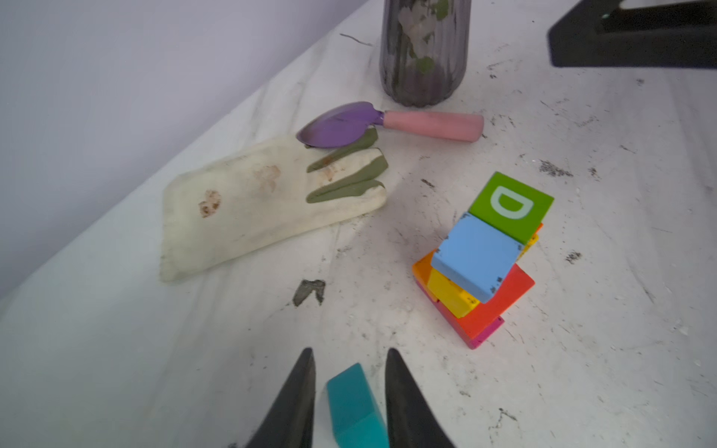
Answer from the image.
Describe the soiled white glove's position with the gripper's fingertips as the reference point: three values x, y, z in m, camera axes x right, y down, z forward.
[-0.101, -0.073, 0.179]
